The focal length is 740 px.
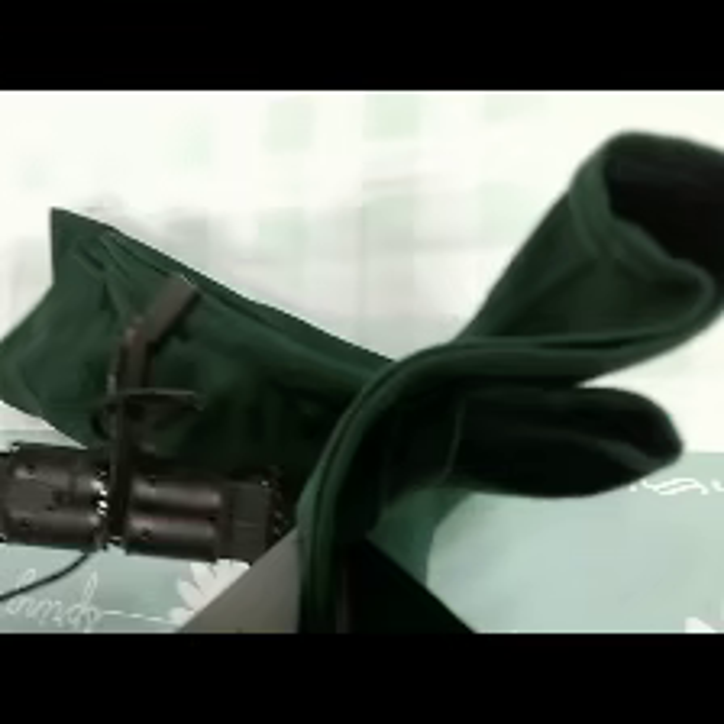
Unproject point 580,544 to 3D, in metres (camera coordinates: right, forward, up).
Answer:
(0.150, 0.420, -0.081)

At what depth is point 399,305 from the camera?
1.538 feet

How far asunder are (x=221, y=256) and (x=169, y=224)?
2.04 inches

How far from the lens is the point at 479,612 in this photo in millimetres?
440

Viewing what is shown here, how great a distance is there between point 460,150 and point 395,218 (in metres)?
0.056

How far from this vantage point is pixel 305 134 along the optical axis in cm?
50.3

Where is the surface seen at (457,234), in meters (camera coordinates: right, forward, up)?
(0.088, 0.454, 0.103)

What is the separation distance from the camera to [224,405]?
445 millimetres

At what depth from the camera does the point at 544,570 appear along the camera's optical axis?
0.428m

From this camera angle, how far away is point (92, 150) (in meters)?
0.579

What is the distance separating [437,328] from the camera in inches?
18.04

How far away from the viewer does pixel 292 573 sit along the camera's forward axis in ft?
0.518

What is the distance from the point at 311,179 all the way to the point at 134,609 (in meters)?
0.321

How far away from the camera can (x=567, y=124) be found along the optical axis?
43.2 cm

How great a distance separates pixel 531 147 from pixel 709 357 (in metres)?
0.157

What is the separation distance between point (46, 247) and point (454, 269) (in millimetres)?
332

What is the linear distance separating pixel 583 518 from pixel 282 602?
12.56 inches

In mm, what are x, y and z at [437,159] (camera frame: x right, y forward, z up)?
(77, 463, 151)
